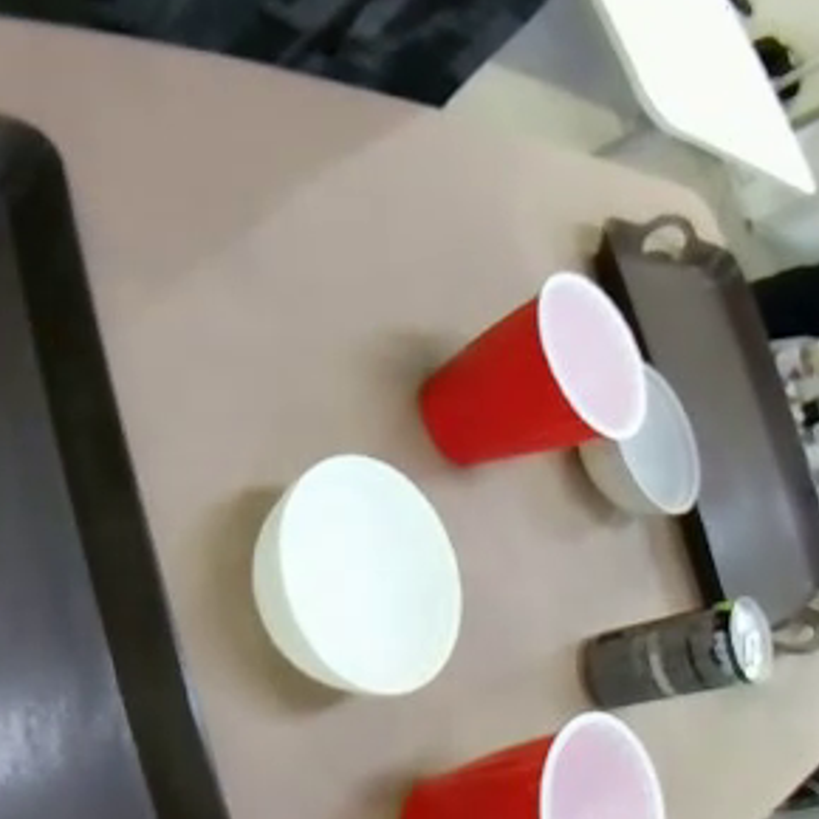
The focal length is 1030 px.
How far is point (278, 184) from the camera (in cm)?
55.6
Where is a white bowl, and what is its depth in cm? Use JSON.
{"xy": [360, 577], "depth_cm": 46.0}
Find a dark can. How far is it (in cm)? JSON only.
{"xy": [710, 648], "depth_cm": 58.3}
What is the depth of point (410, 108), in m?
0.673
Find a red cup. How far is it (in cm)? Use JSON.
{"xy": [554, 377], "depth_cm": 51.7}
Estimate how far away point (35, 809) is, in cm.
36.6
